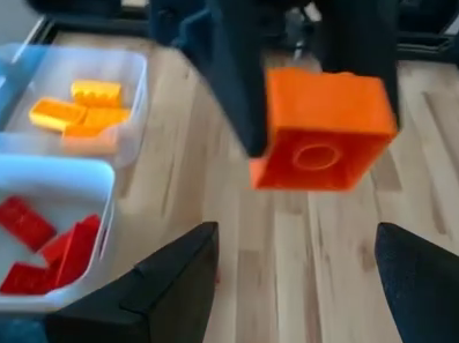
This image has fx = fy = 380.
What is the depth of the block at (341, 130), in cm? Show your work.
True span ~ 3.4 cm
Opposite edges: (270, 128), (396, 133)
Span in pixels = sqrt((396 - 270)**2 + (133 - 128)**2) = 126 px
Distance from the camera = focal length * true span / span in pixels = 380 * 3.4 / 126 = 10.3 cm
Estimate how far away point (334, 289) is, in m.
0.410
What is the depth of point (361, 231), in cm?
45.8
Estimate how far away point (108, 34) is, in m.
0.634
